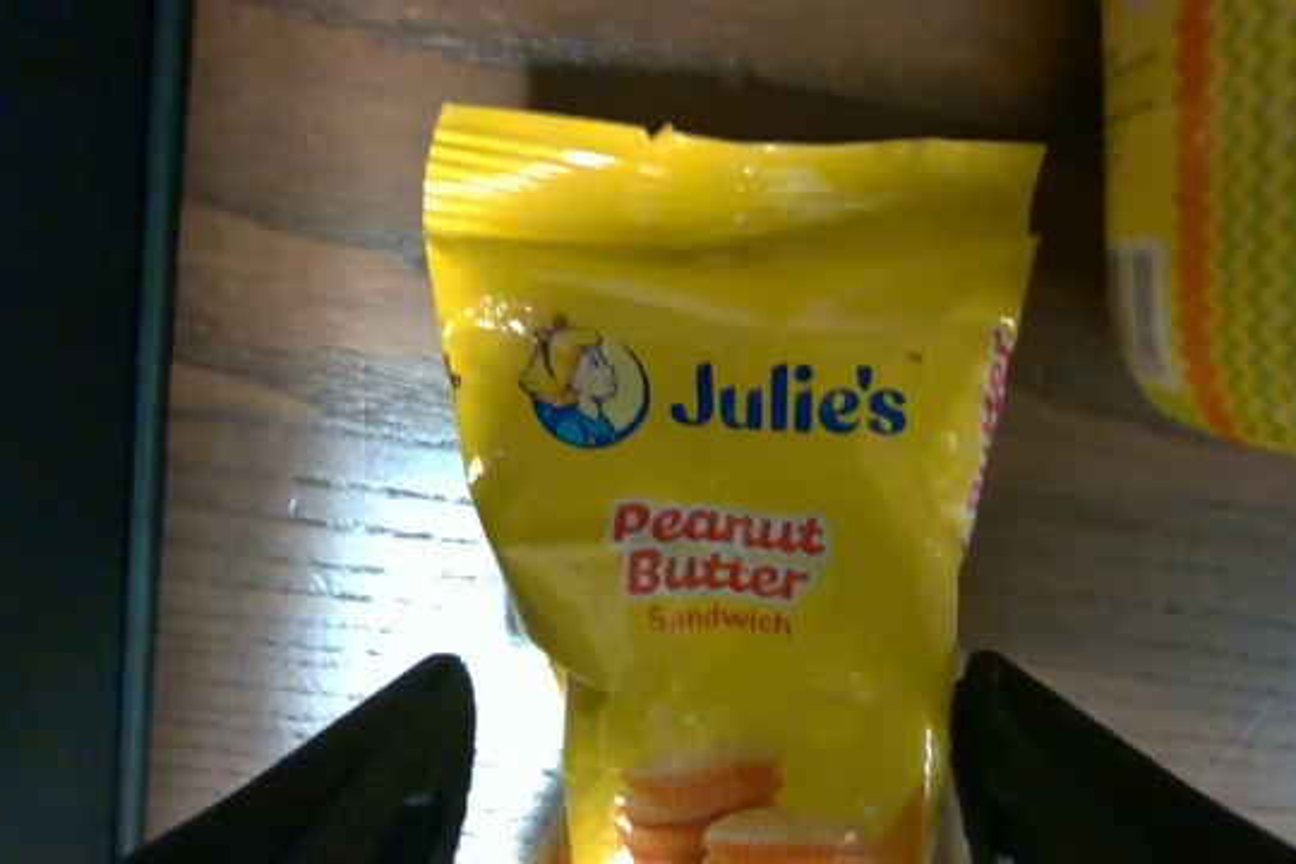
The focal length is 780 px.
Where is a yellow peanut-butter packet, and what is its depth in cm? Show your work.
Position in the image: (728, 308)
Opposite edges: (468, 481), (973, 515)
Span in pixels = sqrt((973 - 468)**2 + (515 - 481)**2) = 506 px
Physical span ~ 5.2 cm
Depth = focal length * physical span / span in pixels = 780 * 5.2 / 506 = 8.0 cm
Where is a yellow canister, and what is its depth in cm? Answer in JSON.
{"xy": [1294, 106], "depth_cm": 5.1}
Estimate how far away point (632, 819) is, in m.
0.08
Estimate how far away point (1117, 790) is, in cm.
6.3
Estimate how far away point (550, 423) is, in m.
0.08
